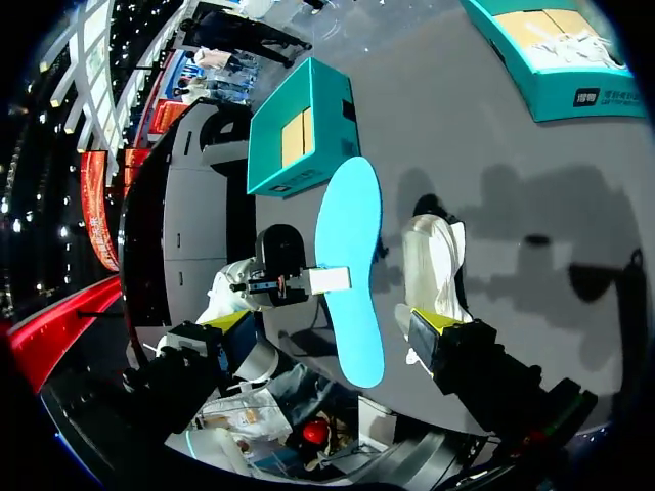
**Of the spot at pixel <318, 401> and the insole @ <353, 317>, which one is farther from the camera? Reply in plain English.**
The spot at pixel <318, 401> sits farther back.

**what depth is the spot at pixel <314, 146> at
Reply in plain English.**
397 millimetres or so.

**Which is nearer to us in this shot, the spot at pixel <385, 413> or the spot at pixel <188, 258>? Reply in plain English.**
It's the spot at pixel <385, 413>.

